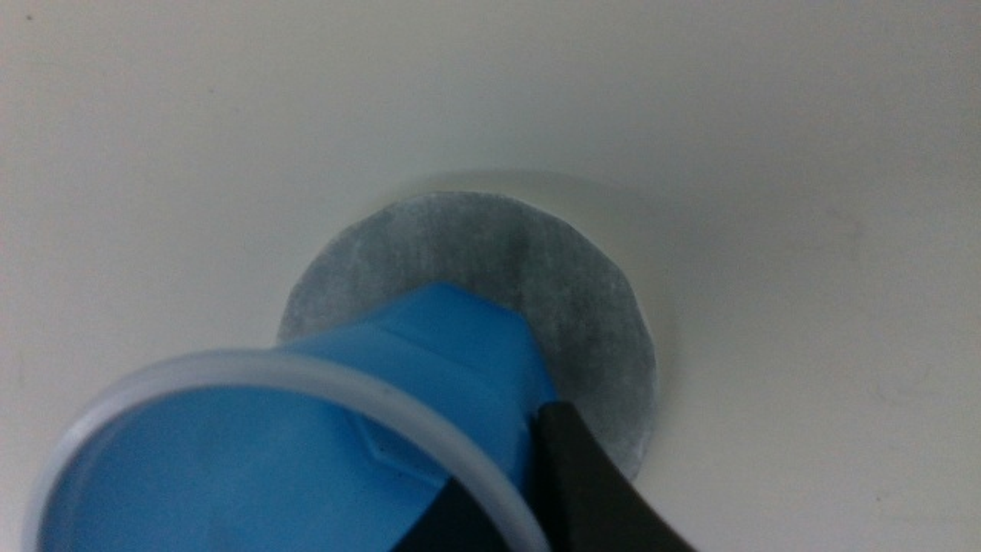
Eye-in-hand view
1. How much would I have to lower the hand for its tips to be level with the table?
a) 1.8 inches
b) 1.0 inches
a
